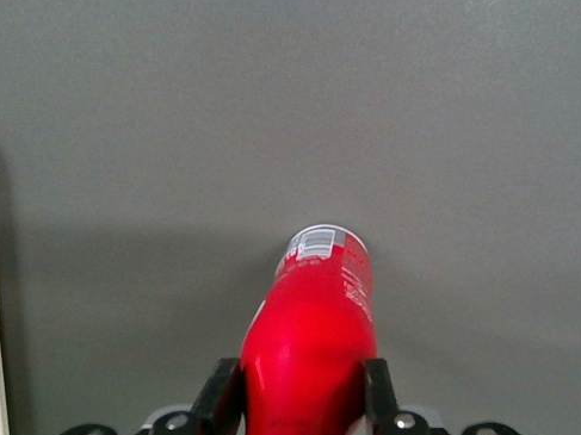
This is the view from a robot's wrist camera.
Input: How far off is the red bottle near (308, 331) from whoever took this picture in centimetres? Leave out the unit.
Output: 14.1
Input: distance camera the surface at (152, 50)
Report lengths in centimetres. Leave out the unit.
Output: 24.2
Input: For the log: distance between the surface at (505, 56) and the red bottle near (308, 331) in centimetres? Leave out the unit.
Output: 18.6
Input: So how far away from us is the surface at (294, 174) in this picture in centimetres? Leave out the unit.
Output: 25.4
